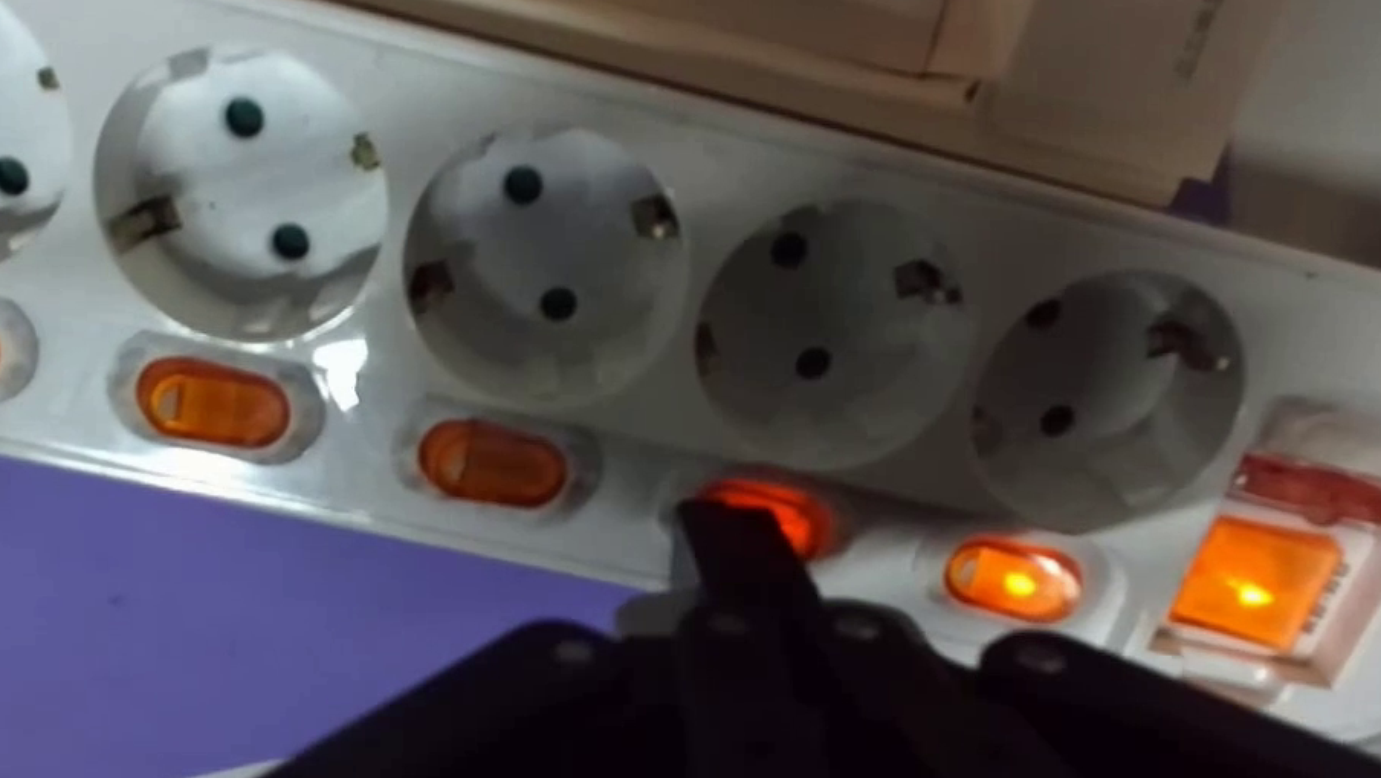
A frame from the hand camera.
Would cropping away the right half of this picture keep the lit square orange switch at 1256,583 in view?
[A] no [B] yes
A
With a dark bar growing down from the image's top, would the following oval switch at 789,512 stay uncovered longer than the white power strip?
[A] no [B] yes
B
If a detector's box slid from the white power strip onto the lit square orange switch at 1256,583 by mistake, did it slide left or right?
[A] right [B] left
A
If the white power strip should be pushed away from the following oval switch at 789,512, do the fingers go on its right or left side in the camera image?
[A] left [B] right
B
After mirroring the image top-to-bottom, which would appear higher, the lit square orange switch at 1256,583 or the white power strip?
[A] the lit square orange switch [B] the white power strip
A
